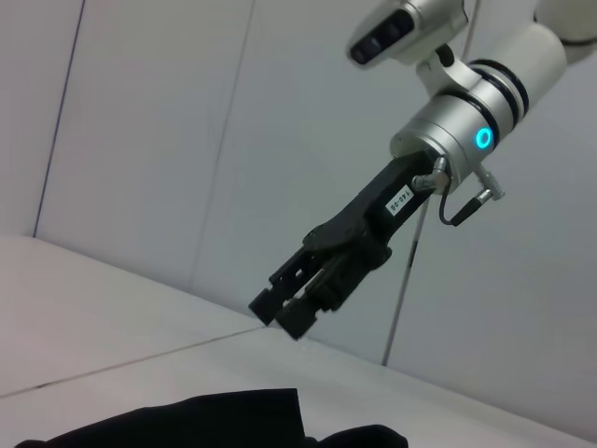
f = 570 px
distance from camera to the spot at (590, 348), in inches?
Answer: 30.7 in
Using depth, how far is the spot at (104, 178) from the spot at (518, 310), in inches?
Answer: 30.6 in
Any idea how far the spot at (573, 422) is from the spot at (590, 348), in inches?
Answer: 4.1 in
Could you estimate how far the spot at (518, 310) is from the camera, in inches?
Answer: 32.0 in
the depth at the spot at (573, 422), in inches?
Answer: 31.0 in
Which is more close to camera, the spot at (114, 203) or the spot at (555, 390)?
Answer: the spot at (555, 390)
ok so the spot at (592, 332) and the spot at (104, 178), which one is further away from the camera in this shot
Answer: the spot at (104, 178)
What's the 3D distance the spot at (114, 203) to the spot at (592, 332), in inches?
Answer: 33.0 in
